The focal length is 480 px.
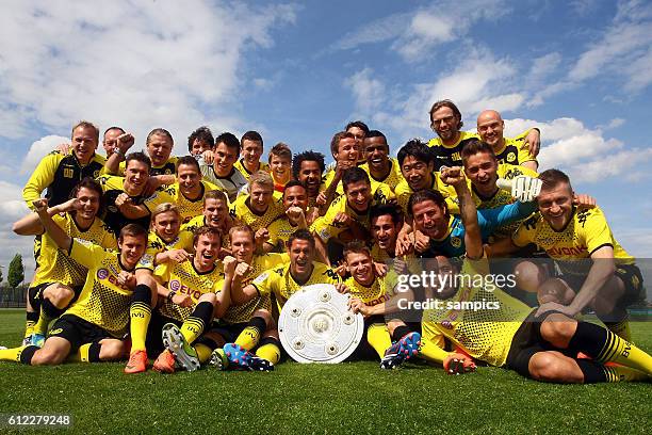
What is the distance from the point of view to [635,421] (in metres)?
2.65

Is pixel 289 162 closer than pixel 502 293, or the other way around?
pixel 502 293

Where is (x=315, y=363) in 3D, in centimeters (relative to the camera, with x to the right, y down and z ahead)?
(-10, 141, 469)

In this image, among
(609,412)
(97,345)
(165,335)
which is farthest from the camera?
(97,345)

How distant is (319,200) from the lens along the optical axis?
6.18m

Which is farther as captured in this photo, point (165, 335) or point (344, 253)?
point (344, 253)

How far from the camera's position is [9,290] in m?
40.8

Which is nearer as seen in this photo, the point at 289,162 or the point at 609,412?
the point at 609,412

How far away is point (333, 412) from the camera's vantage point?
9.17 ft

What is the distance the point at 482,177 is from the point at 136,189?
410 centimetres

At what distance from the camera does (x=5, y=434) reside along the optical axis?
7.98 feet

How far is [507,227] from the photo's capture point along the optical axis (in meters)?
4.89

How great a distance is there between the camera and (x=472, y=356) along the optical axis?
14.8ft

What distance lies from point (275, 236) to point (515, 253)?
2.80 metres

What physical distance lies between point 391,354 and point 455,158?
2.89 metres

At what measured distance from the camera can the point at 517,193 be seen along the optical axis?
431cm

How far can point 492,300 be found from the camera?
443 centimetres

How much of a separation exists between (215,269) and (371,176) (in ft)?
7.47

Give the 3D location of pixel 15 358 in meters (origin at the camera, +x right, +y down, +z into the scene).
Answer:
(-3.09, 1.40, 4.82)

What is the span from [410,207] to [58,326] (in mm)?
3776

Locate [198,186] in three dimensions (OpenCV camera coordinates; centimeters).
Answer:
(-165, -41, 629)

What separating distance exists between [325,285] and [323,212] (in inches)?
57.7

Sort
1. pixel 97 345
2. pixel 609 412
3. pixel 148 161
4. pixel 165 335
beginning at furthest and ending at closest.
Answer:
pixel 148 161 → pixel 97 345 → pixel 165 335 → pixel 609 412
